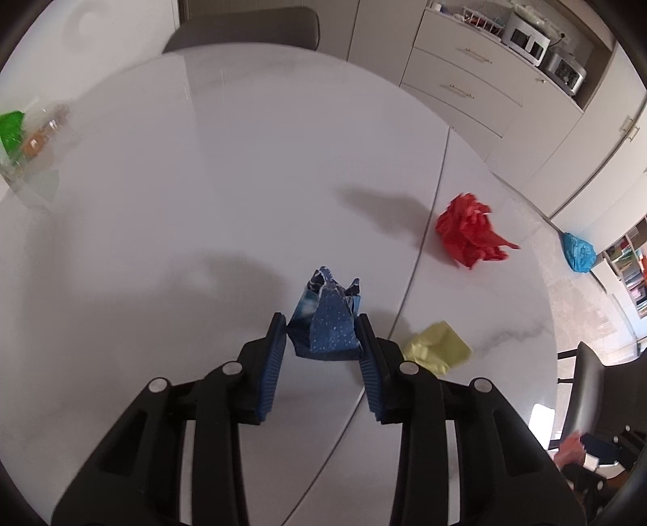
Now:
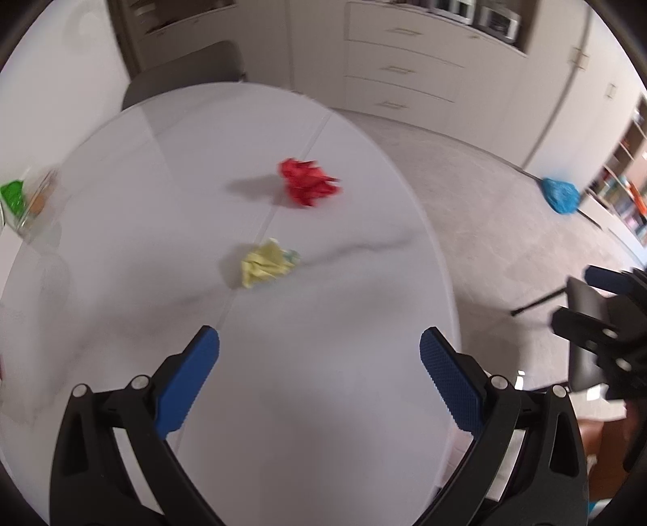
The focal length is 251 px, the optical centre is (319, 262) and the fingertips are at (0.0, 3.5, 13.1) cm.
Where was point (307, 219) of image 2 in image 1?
[462, 284]
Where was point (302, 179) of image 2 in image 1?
[480, 231]
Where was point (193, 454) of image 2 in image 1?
out of view
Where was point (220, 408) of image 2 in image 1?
out of view
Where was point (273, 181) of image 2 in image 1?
[409, 209]
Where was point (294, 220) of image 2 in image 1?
[447, 283]
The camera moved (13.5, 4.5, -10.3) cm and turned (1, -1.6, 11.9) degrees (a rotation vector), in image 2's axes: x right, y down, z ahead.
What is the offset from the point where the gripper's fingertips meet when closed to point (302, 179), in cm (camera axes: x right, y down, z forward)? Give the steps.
In image 1: (480, 231)
Lens distortion: too large to triangulate
Depth by eye ≈ 25.4 cm
Right of the camera ≈ -1.8 cm
Down from the camera ≈ -8.8 cm
From the fingertips = (right, down, depth) - fingertips = (-1.8, -8.8, 25.4) - (0.0, 3.5, 13.1) = (-1.8, -12.3, 12.3) cm
If I closed now, would that point be between the fingertips? no
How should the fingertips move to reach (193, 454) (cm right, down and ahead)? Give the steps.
In image 1: out of view, so can't triangulate
Depth by eye ≈ 15.9 cm
Right of the camera ≈ -11.7 cm
Down from the camera ≈ 17.8 cm
From the fingertips = (right, down, depth) - fingertips = (-11.7, 17.8, 15.9) - (0.0, 3.5, 13.1) = (-11.7, 14.3, 2.8) cm
If I closed now, would that point be between the fingertips? no
